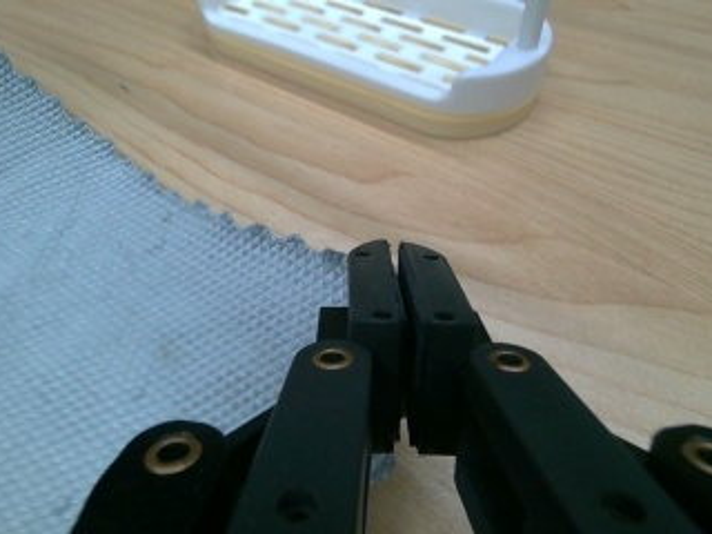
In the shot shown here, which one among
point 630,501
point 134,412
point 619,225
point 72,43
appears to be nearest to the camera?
point 630,501

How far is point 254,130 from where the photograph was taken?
195mm

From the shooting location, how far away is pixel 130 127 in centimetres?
20.0

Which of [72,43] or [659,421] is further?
[72,43]

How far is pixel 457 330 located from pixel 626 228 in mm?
111

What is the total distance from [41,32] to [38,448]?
24.2 cm

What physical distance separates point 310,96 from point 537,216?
0.352ft

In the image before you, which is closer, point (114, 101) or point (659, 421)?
point (659, 421)

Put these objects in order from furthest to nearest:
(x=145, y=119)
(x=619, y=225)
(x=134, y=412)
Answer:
(x=145, y=119)
(x=619, y=225)
(x=134, y=412)

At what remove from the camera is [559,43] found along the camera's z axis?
0.22 meters

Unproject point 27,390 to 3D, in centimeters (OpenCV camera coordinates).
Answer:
(-8.1, 3.0, 11.8)

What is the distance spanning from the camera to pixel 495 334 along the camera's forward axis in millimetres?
136

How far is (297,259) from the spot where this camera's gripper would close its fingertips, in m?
0.04

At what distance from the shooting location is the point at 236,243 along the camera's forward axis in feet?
0.49

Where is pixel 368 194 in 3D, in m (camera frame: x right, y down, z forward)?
(0.004, -0.025, 0.170)

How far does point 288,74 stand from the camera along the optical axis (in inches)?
8.36

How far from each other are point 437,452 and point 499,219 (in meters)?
0.10

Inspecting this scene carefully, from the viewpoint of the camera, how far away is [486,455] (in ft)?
0.22

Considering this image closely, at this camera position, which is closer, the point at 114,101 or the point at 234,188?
the point at 234,188

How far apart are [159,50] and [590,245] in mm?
214

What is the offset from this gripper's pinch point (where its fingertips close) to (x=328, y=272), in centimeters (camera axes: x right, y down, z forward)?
(-1.6, -0.5, 1.7)

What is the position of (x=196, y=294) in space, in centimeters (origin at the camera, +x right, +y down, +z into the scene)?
(-4.5, 0.8, 13.7)

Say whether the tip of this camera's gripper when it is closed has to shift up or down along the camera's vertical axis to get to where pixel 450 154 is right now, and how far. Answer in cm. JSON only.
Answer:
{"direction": "up", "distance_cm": 4.8}

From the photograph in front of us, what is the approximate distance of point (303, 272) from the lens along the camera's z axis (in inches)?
5.22

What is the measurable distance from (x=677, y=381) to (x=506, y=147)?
3.81 inches

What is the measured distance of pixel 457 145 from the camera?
183 millimetres

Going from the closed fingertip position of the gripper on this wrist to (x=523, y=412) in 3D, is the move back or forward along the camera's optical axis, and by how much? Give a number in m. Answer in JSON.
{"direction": "back", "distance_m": 0.052}
